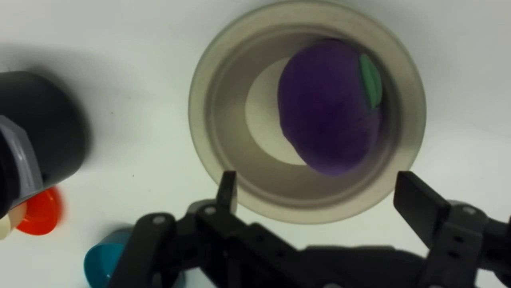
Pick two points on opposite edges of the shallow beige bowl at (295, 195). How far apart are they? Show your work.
Actual size ~ 16.2 cm
Edges: (189, 112), (425, 112)
Size in pixels = 425 - 189 = 236 px
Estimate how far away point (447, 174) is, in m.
0.226
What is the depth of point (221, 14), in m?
0.219
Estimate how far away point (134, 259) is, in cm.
8.9
